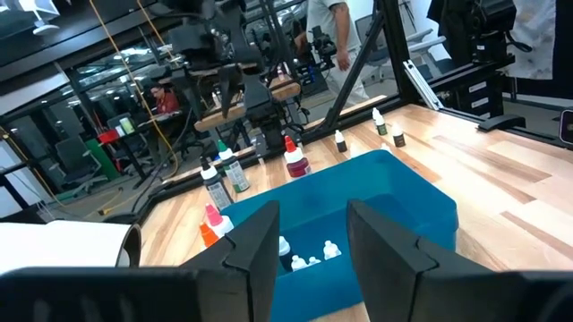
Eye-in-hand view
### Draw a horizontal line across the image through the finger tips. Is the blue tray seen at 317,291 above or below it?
Below

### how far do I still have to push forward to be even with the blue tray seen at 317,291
11.3 cm

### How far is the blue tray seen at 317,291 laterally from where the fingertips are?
Right by 1.6 cm

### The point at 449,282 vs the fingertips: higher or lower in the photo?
Lower

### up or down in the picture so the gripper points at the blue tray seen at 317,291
Down

